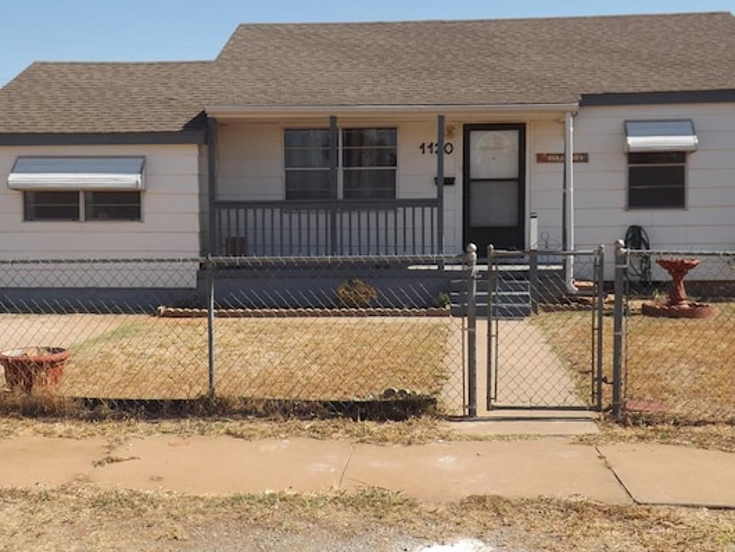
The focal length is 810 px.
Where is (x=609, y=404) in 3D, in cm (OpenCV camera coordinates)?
(202, 107, 680)

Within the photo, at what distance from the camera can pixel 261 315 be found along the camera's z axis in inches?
486

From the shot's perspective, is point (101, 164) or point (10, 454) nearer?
point (10, 454)

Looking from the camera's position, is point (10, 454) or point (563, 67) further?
point (563, 67)

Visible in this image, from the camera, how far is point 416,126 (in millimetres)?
14215

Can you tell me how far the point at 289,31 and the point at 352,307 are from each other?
7395 mm

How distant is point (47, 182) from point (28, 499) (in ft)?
30.9

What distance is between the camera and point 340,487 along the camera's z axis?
5046 mm

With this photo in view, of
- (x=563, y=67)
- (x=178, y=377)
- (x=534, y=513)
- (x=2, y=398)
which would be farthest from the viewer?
(x=563, y=67)

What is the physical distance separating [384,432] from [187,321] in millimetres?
6647

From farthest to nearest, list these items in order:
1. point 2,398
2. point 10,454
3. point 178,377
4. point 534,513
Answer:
point 178,377
point 2,398
point 10,454
point 534,513

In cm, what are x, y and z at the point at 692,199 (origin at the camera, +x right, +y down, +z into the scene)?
(551, -131, 1369)

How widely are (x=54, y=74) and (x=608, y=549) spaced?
14.9m

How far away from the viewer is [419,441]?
19.5 ft

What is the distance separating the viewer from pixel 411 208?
45.3 feet

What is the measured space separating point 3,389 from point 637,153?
10.7 m

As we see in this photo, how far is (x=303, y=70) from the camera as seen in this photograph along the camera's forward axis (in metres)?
15.1

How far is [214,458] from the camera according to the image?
563 centimetres

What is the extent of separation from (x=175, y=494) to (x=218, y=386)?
2489 mm

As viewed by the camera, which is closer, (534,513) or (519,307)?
(534,513)

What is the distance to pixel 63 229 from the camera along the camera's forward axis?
13.7 meters

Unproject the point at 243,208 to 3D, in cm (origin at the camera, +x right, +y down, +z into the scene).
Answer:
(-209, -113, 1357)

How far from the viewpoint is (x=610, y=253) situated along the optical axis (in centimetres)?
1392
